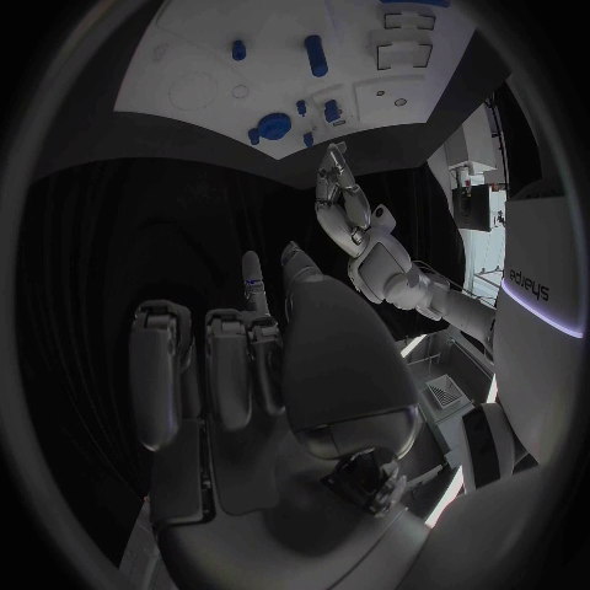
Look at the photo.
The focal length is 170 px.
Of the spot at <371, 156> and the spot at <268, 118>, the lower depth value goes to the spot at <268, 118>.
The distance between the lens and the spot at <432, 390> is 1957 mm.
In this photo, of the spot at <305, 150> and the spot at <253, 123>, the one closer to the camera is the spot at <253, 123>.
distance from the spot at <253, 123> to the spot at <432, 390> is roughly 3317 mm
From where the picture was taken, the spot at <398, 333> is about 1197 mm away.
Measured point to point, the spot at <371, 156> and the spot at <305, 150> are 252 mm apart.
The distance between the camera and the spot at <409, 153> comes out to 389 mm.
